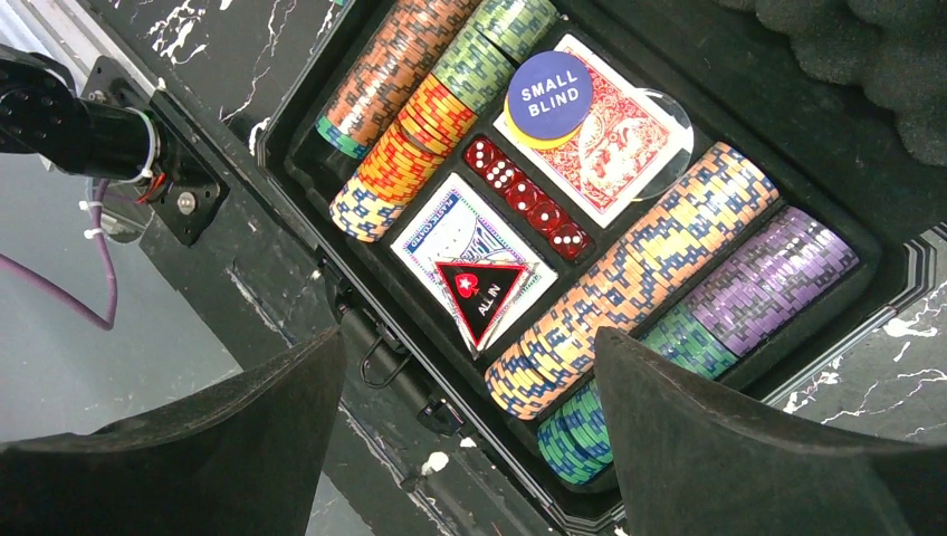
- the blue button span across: 4.6 cm
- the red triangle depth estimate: 28.8 cm
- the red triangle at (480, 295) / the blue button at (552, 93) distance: 12.0 cm
